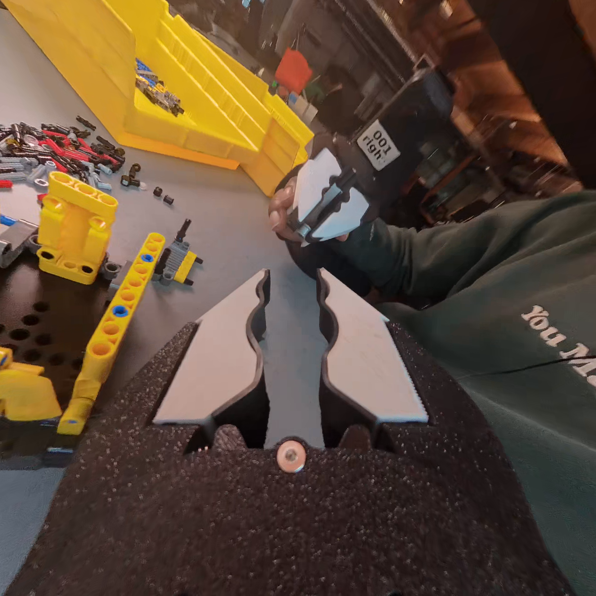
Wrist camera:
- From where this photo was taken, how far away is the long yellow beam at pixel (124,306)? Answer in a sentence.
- The camera is 9.6 cm from the long yellow beam at pixel (124,306).
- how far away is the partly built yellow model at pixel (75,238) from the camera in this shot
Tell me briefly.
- Estimated at 12.5 cm.
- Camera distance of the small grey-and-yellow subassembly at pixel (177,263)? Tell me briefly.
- 21.4 cm.
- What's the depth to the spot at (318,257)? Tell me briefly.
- Close to 38.0 cm.
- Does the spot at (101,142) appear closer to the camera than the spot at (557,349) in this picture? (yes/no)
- No
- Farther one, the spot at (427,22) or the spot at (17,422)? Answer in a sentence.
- It would be the spot at (427,22).
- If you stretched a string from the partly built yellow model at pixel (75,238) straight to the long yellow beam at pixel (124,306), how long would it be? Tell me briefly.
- Around 6.3 cm.
